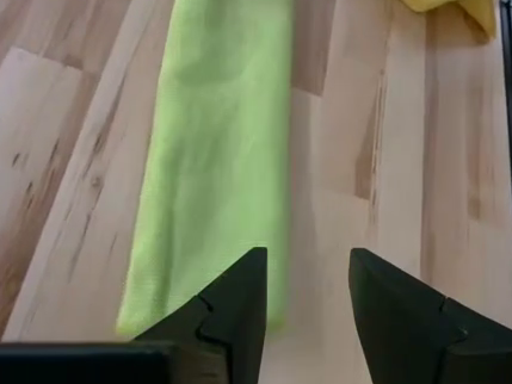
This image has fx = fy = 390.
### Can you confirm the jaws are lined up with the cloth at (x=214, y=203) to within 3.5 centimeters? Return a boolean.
False

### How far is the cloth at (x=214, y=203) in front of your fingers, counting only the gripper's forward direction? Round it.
4 inches

